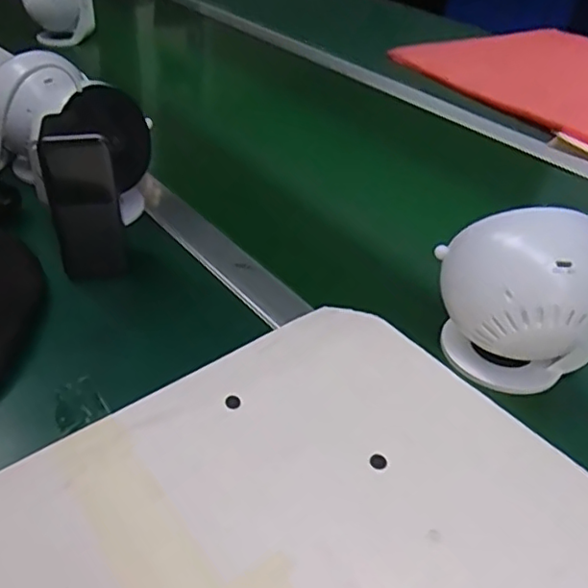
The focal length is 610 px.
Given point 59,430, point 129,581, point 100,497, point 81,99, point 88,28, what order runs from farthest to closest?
point 88,28 → point 81,99 → point 59,430 → point 100,497 → point 129,581

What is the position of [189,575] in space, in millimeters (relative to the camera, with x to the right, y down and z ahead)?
(-56, 149, 315)

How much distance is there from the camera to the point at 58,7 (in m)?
0.93

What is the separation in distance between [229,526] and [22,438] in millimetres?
145

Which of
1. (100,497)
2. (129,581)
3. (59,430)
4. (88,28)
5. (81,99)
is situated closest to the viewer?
(129,581)

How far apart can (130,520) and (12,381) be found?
0.14 m

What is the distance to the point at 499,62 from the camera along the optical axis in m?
1.05

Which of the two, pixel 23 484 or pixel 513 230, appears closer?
pixel 23 484

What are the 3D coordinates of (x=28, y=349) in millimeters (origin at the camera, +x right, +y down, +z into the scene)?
(-192, 40, 419)

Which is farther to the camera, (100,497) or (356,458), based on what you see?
(356,458)

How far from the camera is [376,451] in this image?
15.31 inches

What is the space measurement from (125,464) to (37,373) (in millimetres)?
101

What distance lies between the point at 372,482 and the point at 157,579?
139 mm

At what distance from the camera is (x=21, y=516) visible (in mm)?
331

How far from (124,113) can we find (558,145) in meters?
0.54

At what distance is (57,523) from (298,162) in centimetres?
187.7

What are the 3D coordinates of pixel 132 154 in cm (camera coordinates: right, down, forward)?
(-14.4, -12.4, 52.7)

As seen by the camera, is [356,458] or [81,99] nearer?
[356,458]

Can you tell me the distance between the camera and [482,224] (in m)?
0.41

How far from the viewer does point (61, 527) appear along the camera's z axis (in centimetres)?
32.7

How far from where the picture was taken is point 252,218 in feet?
7.15

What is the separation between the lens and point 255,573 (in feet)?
1.05

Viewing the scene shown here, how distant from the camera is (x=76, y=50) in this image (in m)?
1.02
